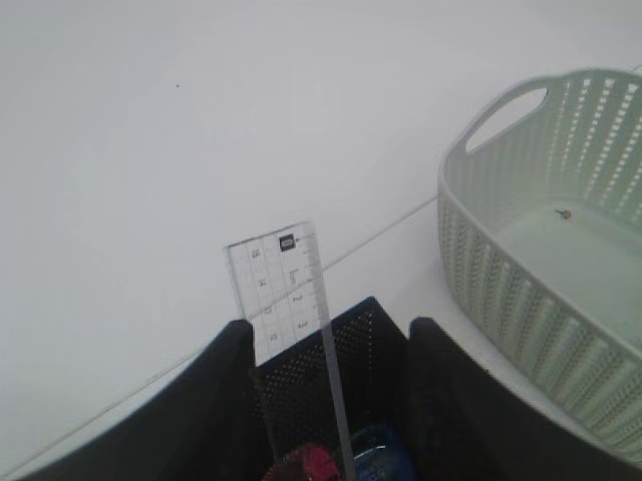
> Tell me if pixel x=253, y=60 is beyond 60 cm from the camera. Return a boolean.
False
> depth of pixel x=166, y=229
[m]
It's about 0.349 m away.
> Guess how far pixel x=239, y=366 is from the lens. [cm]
I'd estimate 10.1 cm.
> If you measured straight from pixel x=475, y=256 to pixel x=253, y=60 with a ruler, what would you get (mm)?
About 342 mm.
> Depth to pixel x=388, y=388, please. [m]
Close to 0.202 m.
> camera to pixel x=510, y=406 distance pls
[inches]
Estimated at 3.2 in.
